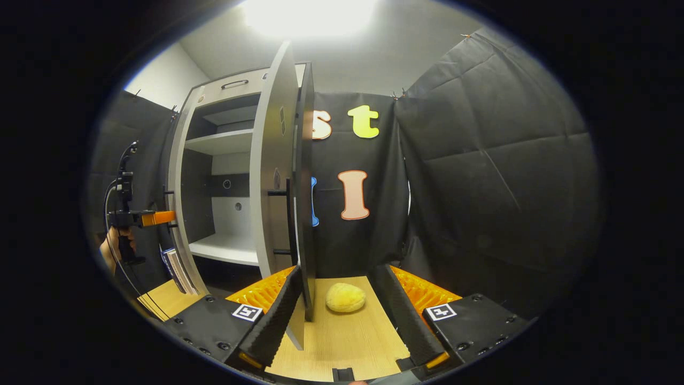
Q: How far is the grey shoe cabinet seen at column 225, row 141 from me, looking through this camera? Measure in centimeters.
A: about 47.6 centimeters
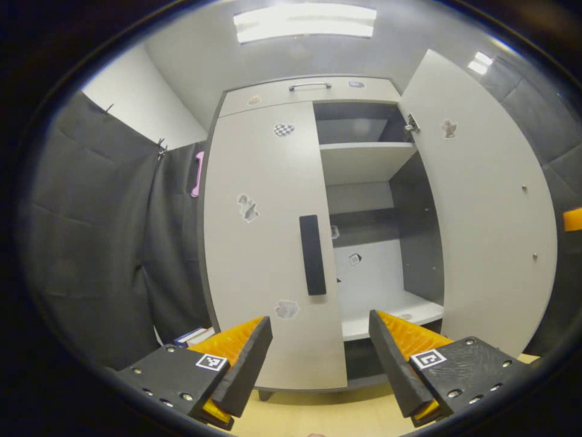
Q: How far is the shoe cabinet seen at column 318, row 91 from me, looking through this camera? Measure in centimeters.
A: about 45.7 centimeters
